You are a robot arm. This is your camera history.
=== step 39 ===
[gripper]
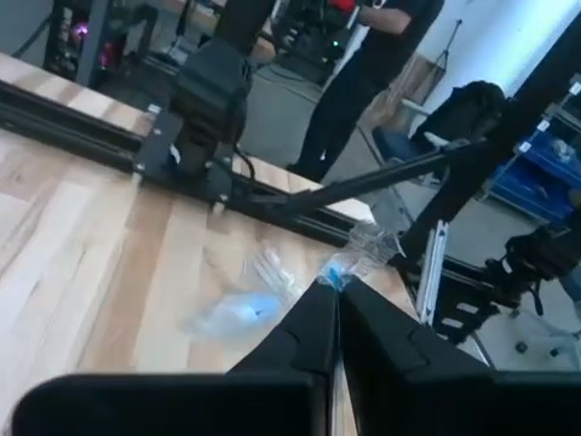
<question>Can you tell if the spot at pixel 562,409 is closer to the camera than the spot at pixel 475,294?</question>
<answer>yes</answer>
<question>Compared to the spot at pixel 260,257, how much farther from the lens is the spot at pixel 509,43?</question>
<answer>2.657 m</answer>
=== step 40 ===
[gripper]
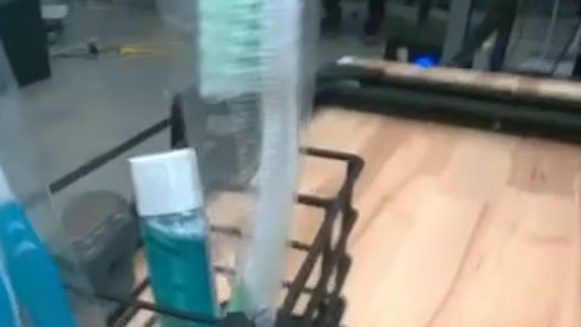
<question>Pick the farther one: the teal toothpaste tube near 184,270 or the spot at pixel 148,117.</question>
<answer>the spot at pixel 148,117</answer>
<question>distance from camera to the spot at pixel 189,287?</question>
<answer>0.183 m</answer>
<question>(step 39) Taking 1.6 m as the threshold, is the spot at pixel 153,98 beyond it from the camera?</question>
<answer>yes</answer>
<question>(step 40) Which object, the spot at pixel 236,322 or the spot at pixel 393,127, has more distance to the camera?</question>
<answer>the spot at pixel 393,127</answer>
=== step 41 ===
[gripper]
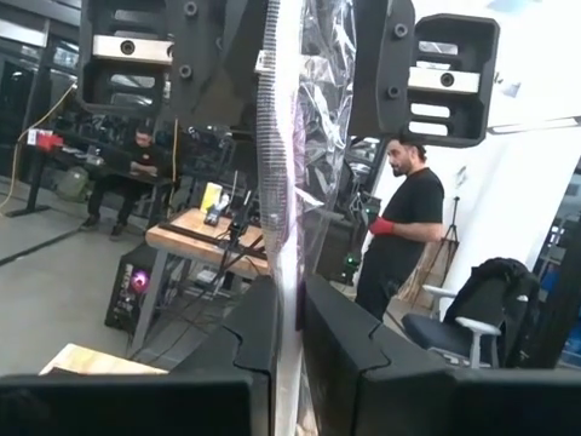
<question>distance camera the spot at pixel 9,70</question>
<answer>4.105 m</answer>
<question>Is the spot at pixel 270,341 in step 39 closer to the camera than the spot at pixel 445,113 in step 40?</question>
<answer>yes</answer>
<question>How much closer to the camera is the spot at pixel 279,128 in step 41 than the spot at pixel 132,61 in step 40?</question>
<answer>3.722 m</answer>
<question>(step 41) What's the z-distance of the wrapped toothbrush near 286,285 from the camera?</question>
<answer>0.103 m</answer>
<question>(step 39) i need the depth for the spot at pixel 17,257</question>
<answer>0.335 m</answer>
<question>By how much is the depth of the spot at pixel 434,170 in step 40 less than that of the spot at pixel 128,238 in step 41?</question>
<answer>3.705 m</answer>
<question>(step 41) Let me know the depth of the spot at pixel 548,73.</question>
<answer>3.684 m</answer>
